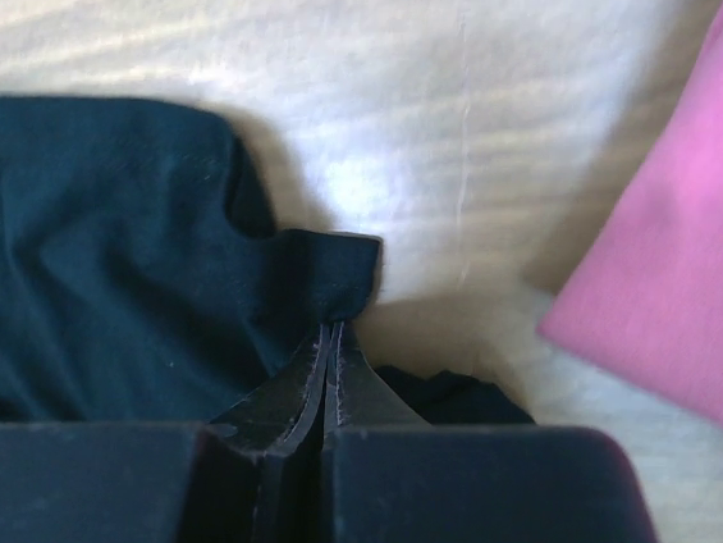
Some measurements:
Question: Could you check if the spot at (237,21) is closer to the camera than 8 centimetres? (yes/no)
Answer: No.

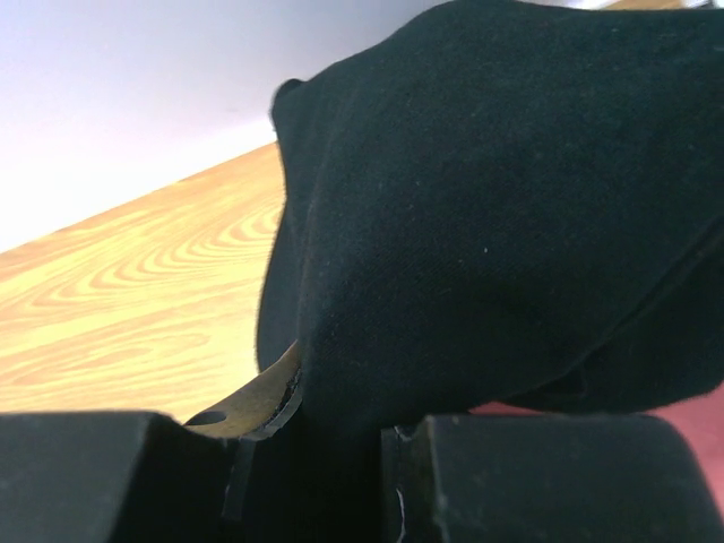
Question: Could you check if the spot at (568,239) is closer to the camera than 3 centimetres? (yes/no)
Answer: No.

